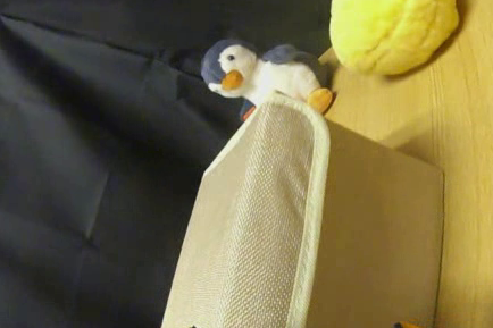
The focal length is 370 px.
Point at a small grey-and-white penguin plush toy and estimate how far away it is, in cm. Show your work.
Position in the image: (243, 74)
Edge pixels: (203, 75), (327, 88)
Apparent span = √((327 - 203)² + (88 - 75)²) = 125 px
Physical span ≈ 20.7 cm
Distance from the camera = focal length · physical span / apparent span = 370 · 20.7 / 125 = 61.3 cm
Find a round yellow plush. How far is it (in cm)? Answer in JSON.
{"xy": [395, 3], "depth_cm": 32.3}
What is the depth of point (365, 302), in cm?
23.1
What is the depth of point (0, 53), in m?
0.84
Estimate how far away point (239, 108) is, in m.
1.07
